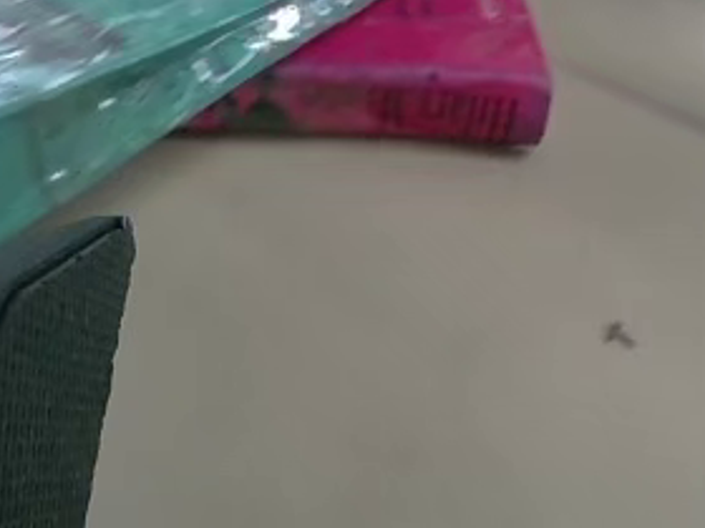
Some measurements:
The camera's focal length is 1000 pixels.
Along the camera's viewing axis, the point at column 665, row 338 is 231 millimeters out.
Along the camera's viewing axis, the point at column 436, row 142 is 282 millimeters out.
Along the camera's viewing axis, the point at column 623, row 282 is 244 millimeters out.
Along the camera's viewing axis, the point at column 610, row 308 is 238 millimeters out.
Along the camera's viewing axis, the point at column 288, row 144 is 277 millimeters out.
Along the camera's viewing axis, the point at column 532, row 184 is 271 millimeters out.
